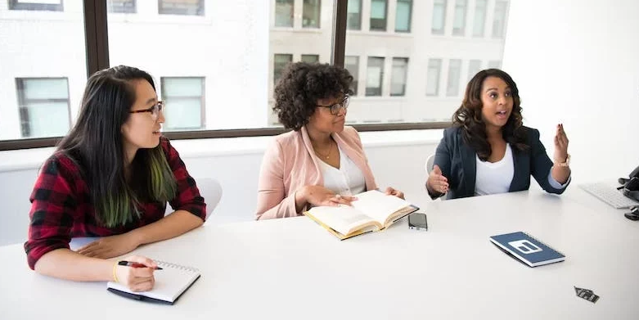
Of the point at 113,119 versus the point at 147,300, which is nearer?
the point at 147,300

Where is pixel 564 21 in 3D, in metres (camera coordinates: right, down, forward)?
(1.81, -1.02, 3.41)

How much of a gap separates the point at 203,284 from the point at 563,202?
1.62 m

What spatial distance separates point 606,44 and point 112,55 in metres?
3.23

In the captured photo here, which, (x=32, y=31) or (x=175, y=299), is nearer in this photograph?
(x=175, y=299)

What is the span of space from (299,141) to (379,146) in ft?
4.77

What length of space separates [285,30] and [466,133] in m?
1.75

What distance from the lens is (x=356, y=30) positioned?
3597 mm

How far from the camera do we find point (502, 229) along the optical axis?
171 centimetres

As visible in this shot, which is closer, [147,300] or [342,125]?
[147,300]

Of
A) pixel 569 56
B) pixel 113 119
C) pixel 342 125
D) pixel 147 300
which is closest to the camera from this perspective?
pixel 147 300

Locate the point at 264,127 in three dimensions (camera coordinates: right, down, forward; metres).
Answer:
(-0.40, -0.24, 3.40)

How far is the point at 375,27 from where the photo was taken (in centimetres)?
372

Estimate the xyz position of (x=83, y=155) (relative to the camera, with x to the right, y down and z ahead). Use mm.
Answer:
(-705, -12, 1380)

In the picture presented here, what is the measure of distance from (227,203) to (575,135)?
254 cm

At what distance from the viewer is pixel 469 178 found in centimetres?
217

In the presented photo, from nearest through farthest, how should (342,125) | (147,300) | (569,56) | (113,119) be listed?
1. (147,300)
2. (113,119)
3. (342,125)
4. (569,56)

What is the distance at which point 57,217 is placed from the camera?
1.28 m

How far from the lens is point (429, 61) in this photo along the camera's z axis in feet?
13.2

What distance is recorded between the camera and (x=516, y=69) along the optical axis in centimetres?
388

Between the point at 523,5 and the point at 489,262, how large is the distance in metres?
3.07

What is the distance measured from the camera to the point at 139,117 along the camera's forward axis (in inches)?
55.9

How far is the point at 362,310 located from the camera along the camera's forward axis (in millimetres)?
1142
